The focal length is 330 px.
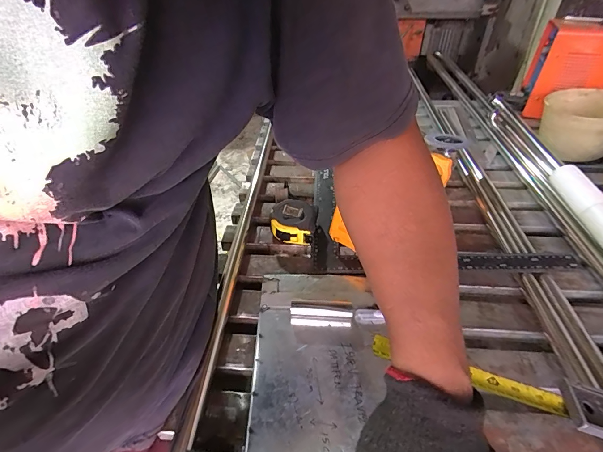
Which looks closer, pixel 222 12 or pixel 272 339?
pixel 222 12

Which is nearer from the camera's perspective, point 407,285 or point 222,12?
point 222,12

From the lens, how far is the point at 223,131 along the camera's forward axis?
22.7cm

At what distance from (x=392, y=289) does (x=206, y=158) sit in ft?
0.567

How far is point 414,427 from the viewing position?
20.9 centimetres

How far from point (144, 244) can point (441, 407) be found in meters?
0.229

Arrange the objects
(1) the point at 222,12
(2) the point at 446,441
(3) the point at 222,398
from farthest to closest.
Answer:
(3) the point at 222,398 > (2) the point at 446,441 > (1) the point at 222,12

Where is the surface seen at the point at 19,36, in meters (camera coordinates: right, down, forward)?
(-0.125, -0.084, 0.141)

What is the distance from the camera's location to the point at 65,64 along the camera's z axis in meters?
0.148

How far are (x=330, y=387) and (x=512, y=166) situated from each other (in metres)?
0.662

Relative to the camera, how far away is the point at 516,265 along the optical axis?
0.497 metres

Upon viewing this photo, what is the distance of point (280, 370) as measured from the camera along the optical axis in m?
0.412

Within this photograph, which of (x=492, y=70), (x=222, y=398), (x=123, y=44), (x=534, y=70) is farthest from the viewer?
(x=492, y=70)

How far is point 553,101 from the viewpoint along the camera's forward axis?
86.1 centimetres

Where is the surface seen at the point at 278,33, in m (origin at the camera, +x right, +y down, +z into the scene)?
(-0.015, -0.119, 0.200)

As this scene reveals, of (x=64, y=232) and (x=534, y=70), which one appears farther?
(x=534, y=70)

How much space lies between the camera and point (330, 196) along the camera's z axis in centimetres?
68.1

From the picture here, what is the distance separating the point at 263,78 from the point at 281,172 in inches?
22.38

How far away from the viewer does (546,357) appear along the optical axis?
0.422 m

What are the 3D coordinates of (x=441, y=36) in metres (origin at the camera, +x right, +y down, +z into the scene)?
(0.601, -0.818, 1.413)

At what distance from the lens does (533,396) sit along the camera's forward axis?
0.321m

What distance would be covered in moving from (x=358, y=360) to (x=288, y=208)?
0.280 metres

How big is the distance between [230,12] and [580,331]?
0.520 meters
